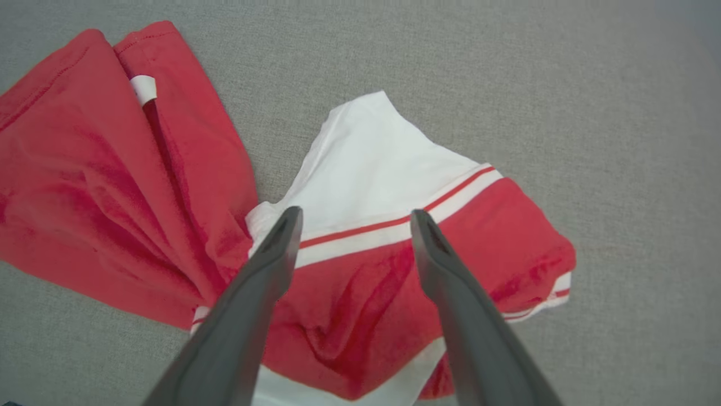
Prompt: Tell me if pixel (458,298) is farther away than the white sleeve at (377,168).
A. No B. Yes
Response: A

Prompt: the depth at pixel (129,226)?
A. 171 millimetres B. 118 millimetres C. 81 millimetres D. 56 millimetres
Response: A

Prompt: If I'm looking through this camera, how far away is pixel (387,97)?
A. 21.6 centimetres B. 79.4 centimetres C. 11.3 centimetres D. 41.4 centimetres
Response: A

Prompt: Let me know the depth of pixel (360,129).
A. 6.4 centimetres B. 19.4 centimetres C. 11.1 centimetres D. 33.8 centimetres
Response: B

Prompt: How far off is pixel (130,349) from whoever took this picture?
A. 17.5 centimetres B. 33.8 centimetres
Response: A

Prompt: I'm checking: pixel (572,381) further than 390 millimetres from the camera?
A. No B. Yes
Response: A

